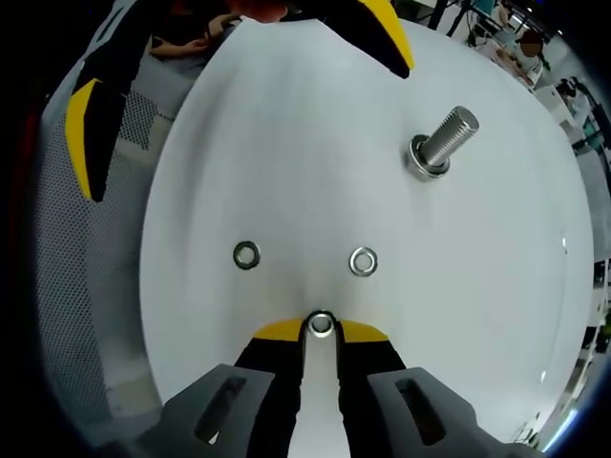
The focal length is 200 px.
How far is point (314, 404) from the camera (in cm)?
11.3
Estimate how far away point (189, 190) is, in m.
0.141
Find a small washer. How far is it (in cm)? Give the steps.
Pixel: (361, 252)
Edge pixels: (363, 247), (363, 276)
Size in the image = 276 - 247 = 29 px
Actual size ≈ 1.9 cm
Depth = focal length * actual size / size in the image = 200 * 1.9 / 29 = 13.1 cm
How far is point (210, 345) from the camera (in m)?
0.121
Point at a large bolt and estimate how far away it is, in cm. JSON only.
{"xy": [430, 153], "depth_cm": 11.7}
